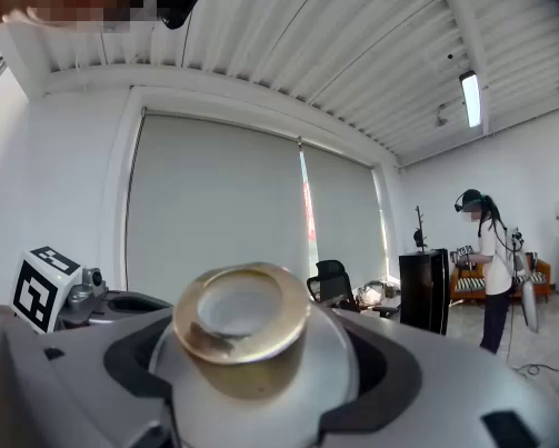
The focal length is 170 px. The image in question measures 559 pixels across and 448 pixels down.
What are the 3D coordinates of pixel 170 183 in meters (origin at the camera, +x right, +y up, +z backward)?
(-0.912, 0.349, -1.226)

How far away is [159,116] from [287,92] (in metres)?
1.436

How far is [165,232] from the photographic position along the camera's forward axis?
1.148 meters

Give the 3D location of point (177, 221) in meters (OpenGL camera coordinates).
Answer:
(-0.827, 0.021, -1.214)

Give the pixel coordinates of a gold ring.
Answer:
(239, 316)

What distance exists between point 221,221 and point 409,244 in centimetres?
359.0

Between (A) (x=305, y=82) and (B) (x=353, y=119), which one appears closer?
(A) (x=305, y=82)

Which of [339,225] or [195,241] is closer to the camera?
[195,241]

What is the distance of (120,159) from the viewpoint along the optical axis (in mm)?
867

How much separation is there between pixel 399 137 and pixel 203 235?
360.5cm

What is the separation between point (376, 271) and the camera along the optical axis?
260.8 cm

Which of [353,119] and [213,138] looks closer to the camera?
[213,138]

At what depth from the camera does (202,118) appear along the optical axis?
4.779ft

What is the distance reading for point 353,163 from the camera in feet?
9.116

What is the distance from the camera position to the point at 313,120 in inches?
79.13

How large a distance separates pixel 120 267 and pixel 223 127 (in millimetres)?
1630

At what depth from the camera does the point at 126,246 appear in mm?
963

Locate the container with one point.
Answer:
(253, 399)

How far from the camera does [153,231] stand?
1.100 m
